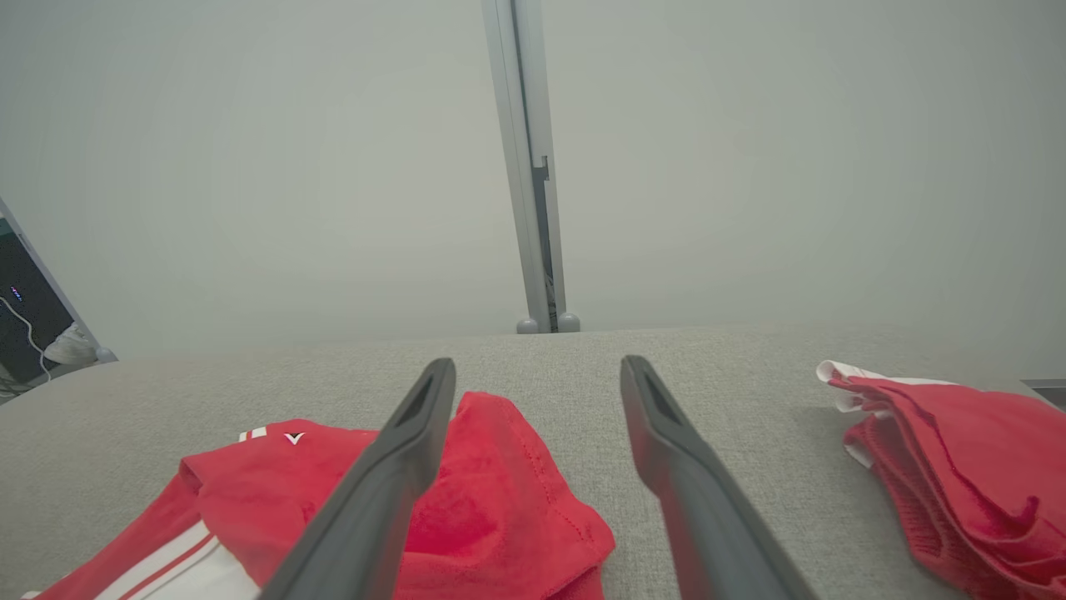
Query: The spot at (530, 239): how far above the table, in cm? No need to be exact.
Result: ~3 cm
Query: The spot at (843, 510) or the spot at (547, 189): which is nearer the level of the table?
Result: The spot at (843, 510)
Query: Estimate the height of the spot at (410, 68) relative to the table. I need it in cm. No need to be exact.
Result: ~29 cm
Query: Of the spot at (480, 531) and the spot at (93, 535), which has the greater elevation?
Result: The spot at (480, 531)
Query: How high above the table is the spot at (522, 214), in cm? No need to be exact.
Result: ~7 cm
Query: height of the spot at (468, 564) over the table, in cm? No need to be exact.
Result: ~6 cm
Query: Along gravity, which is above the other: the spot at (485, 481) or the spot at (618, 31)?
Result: The spot at (618, 31)
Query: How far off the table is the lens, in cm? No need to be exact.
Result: ~19 cm
